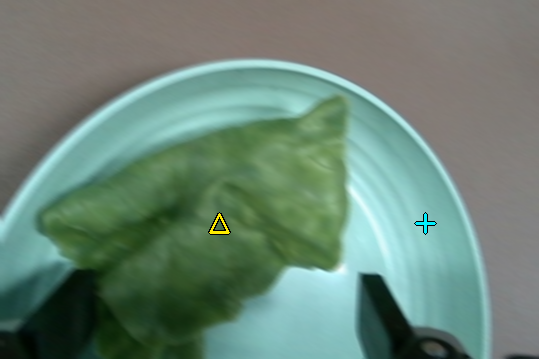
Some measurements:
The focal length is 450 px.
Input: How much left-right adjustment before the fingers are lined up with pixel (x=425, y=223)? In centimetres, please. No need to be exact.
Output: Right: 9 centimeters
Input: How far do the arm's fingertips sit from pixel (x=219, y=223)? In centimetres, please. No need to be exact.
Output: 3 centimeters
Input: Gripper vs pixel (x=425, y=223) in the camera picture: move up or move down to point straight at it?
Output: Up
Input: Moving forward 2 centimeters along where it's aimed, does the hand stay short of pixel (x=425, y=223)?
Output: Yes
